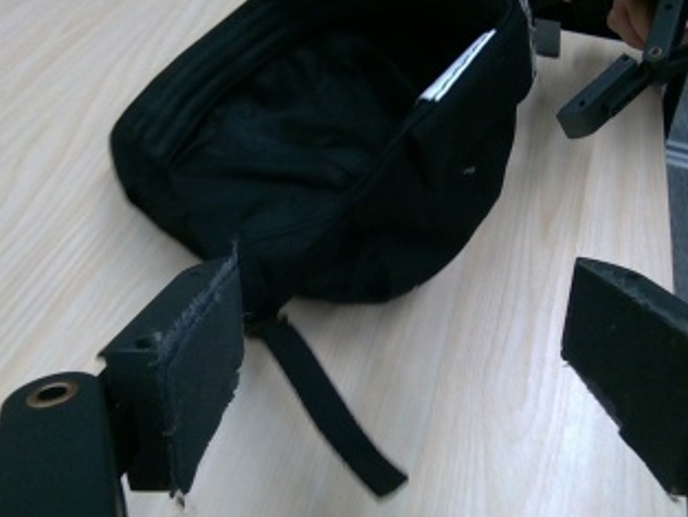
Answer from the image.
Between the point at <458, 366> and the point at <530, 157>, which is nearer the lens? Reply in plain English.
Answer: Of the two, the point at <530, 157> and the point at <458, 366>, the one nearest the camera is the point at <458, 366>.
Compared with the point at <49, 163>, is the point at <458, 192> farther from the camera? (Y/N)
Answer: N
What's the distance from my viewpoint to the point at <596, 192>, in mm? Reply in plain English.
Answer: The camera is separated from the point at <596, 192> by 273 mm.
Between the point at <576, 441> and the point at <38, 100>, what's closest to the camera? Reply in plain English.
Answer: Between the point at <576, 441> and the point at <38, 100>, the one more in the foreground is the point at <576, 441>.
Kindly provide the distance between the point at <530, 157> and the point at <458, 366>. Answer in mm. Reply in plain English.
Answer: The straight-line distance between the point at <530, 157> and the point at <458, 366> is 147 mm.
